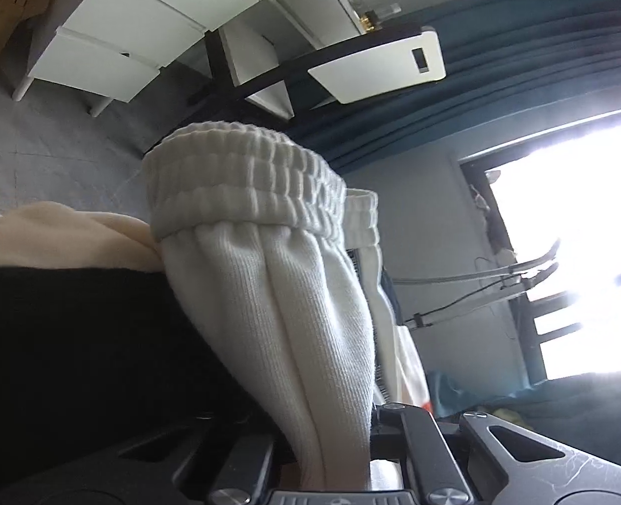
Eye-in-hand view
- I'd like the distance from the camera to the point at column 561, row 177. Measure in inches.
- 60.6 in
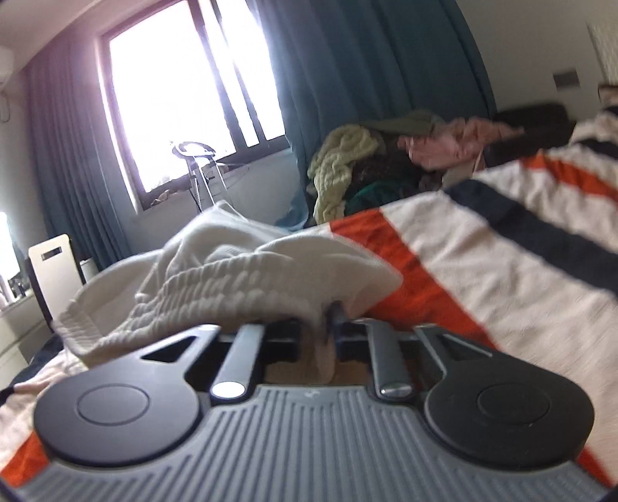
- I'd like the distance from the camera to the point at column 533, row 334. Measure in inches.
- 6.3 in
